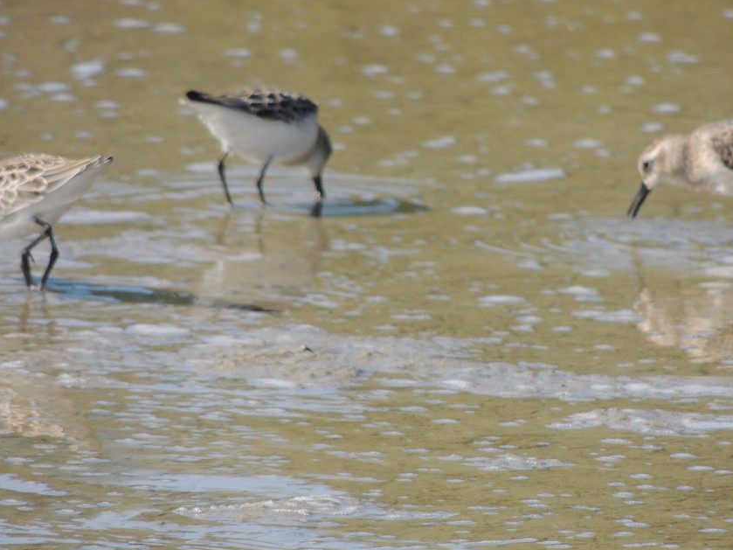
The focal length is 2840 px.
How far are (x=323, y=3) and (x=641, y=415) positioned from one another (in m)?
16.4

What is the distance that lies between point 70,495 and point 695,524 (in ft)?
7.78

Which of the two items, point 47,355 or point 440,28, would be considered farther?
point 440,28

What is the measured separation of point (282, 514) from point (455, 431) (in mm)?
2017

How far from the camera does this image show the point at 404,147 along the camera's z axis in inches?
872

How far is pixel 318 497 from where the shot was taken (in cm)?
1088

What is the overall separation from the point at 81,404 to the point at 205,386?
0.83 metres

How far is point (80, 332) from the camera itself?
48.5ft

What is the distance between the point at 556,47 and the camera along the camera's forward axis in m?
26.9

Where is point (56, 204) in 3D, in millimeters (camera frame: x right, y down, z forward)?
(-1746, -398, 15972)

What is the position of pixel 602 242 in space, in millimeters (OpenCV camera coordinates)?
(1556, -213, 18694)

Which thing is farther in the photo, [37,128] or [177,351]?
[37,128]

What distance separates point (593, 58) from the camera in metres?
26.3

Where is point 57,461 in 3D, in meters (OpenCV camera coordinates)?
(-1.24, 0.75, 11.39)

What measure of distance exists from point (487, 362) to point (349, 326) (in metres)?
1.21

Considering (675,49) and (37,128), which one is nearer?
(37,128)

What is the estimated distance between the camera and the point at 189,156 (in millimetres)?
21822

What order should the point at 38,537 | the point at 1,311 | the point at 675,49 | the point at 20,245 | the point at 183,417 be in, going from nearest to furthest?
1. the point at 38,537
2. the point at 183,417
3. the point at 1,311
4. the point at 20,245
5. the point at 675,49

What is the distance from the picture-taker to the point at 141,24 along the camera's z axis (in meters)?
26.9

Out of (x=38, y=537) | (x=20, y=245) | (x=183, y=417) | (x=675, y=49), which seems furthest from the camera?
(x=675, y=49)

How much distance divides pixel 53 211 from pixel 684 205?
6549mm

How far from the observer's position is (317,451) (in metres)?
11.8

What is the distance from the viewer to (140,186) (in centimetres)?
2006
